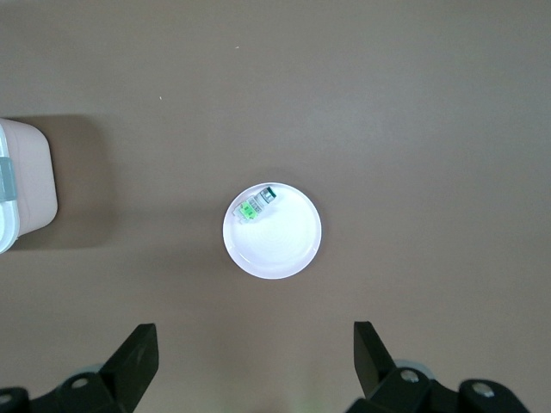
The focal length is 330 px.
(1) check: width of the pink plate < 4 inches? Reply YES or NO.
Solution: NO
(2) How far does the camera sit from the pink plate in inches?
Solution: 25.3
